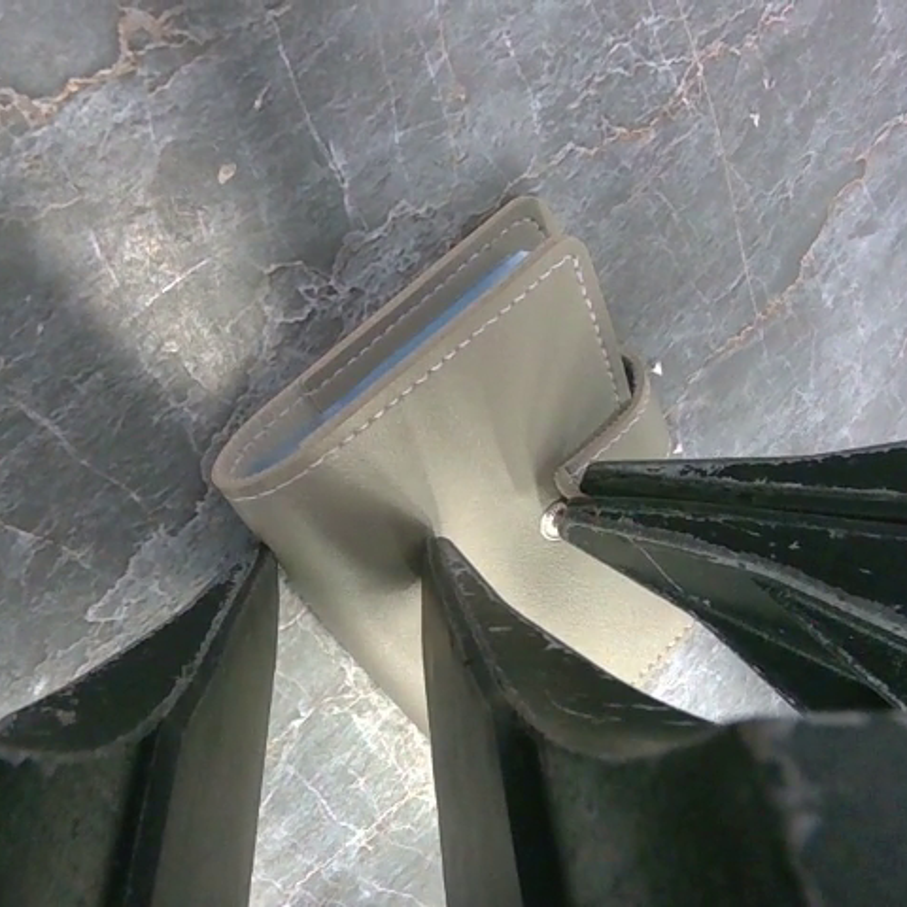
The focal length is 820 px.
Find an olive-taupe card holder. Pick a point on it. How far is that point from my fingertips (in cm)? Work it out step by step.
Where the fingertips would meet: pixel (344, 558), depth: about 14.9 cm
Olive-taupe card holder: pixel (450, 416), depth: about 13.4 cm
Forward = object depth - fingertip depth = 13.4 - 14.9 = -1.5 cm
Right of the fingertips: about 1.8 cm
Down from the fingertips: about -2.5 cm
Distance = sqrt(forward^2 + right^2 + down^2) = sqrt((-1.5)^2 + 1.8^2 + (-2.5)^2) = 3.4 cm
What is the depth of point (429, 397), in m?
0.131
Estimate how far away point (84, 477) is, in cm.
13.1
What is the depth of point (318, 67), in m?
0.129
